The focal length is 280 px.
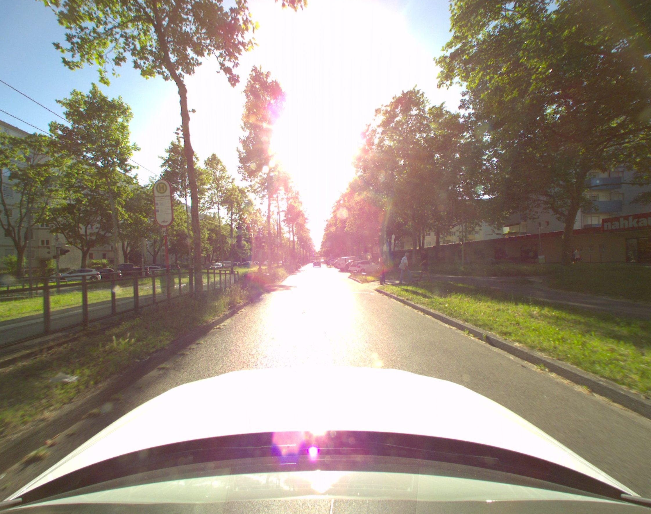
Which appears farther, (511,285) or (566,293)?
(511,285)

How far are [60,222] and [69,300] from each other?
35.7m

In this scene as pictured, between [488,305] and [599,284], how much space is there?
6.10 meters

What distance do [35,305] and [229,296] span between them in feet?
23.4

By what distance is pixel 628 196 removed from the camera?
123ft

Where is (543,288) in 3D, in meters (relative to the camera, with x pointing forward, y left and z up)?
(11.15, -8.23, -1.20)

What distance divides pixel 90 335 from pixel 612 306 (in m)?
11.4

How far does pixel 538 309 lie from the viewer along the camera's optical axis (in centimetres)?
668

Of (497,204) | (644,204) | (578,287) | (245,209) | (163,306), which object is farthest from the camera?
(245,209)

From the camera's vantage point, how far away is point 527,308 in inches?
274

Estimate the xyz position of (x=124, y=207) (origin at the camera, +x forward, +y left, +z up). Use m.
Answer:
(36.53, 27.04, 6.56)

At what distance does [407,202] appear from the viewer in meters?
33.2

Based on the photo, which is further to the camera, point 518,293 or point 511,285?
point 511,285

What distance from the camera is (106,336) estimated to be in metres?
4.58

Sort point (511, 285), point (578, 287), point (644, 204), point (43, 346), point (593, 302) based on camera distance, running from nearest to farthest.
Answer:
point (43, 346), point (593, 302), point (578, 287), point (511, 285), point (644, 204)

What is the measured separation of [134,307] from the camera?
6.05 metres

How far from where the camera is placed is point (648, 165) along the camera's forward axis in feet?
70.0

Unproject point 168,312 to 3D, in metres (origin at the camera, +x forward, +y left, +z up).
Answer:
(6.50, 3.76, -1.29)

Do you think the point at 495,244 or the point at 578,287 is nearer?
the point at 578,287

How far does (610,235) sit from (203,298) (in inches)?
1576

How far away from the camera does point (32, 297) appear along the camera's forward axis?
1188 centimetres

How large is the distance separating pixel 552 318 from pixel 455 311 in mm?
1909

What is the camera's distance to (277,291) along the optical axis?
13.9 m
